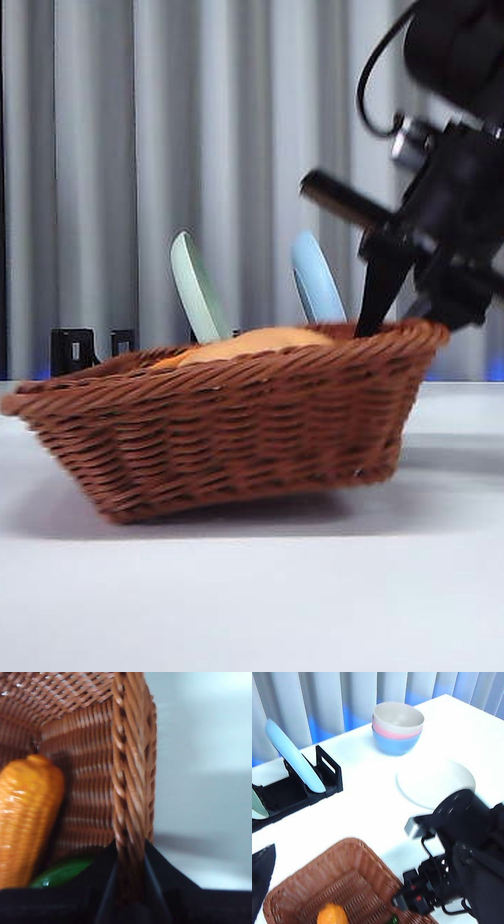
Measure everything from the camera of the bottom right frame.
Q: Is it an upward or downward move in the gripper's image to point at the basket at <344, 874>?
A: down
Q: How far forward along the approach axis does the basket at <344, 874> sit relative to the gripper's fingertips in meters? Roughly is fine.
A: 0.31
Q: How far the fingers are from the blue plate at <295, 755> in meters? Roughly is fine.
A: 0.43
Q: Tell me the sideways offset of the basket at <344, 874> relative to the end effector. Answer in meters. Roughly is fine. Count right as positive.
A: -0.04
